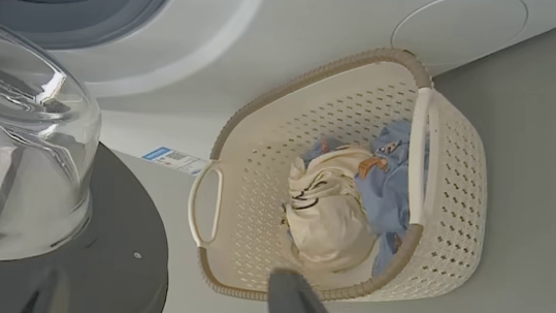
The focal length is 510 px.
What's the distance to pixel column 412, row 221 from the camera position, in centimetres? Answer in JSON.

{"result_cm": 42.5}

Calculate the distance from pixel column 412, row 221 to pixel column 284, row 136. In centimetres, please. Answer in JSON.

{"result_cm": 28.0}

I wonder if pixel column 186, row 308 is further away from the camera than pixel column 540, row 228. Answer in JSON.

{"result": true}

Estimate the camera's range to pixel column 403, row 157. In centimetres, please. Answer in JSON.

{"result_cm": 50.7}

